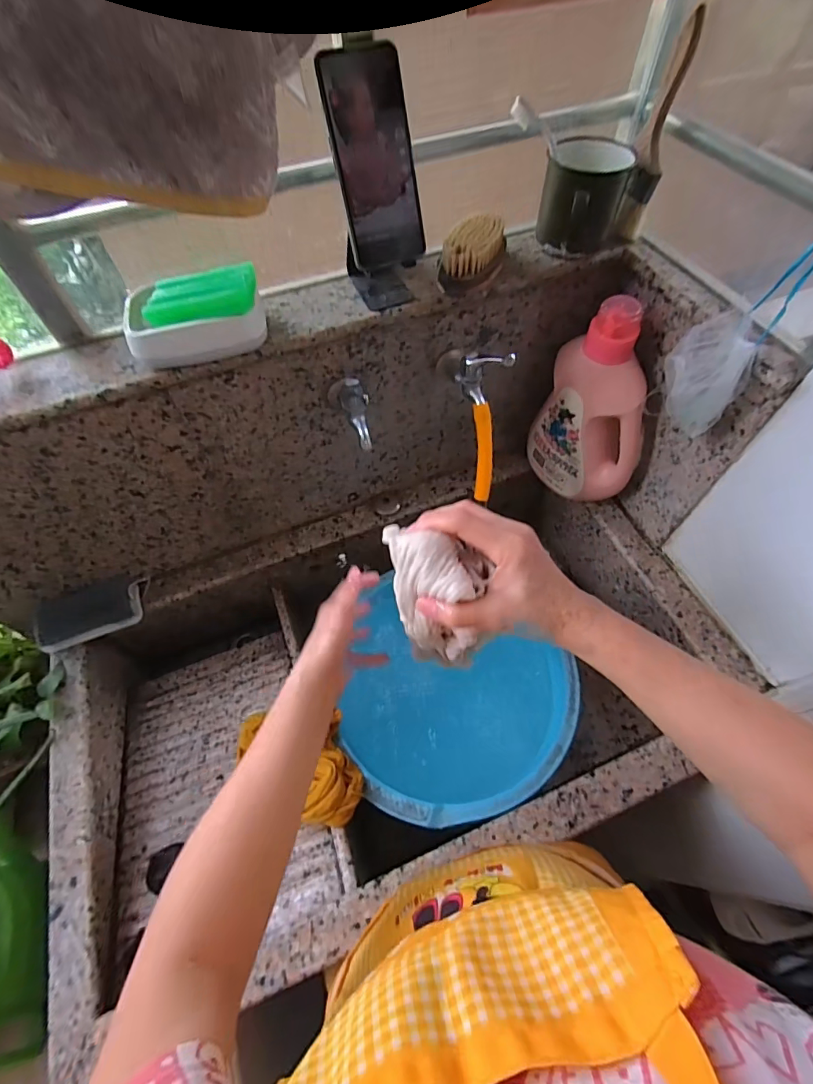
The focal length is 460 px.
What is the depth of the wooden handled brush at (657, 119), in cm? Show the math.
Edge pixels: (694, 7), (626, 244)
Actual size parallel to the image plane: about 27.4 cm
Apparent size = sqrt((694 - 626)^2 + (244 - 7)^2) = 247 px
Distance = focal length * actual size / apparent size = 460 * 27.4 / 247 = 51.0 cm
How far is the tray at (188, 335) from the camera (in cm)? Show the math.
Edge pixels: (123, 328), (268, 328)
Actual size parallel to the image plane: about 14.9 cm
Apparent size = 268 - 123 = 145 px
Distance = focal length * actual size / apparent size = 460 * 14.9 / 145 = 47.3 cm
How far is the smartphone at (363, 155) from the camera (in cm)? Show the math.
Edge pixels: (352, 45), (393, 266)
Actual size parallel to the image plane: about 21.5 cm
Apparent size = sqrt((393 - 352)^2 + (266 - 45)^2) = 225 px
Distance = focal length * actual size / apparent size = 460 * 21.5 / 225 = 44.0 cm
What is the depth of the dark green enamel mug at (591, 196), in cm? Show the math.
Edge pixels: (594, 136), (573, 257)
Actual size parallel to the image plane: about 14.1 cm
Apparent size = sqrt((594 - 573)^2 + (257 - 136)^2) = 123 px
Distance = focal length * actual size / apparent size = 460 * 14.1 / 123 = 52.7 cm
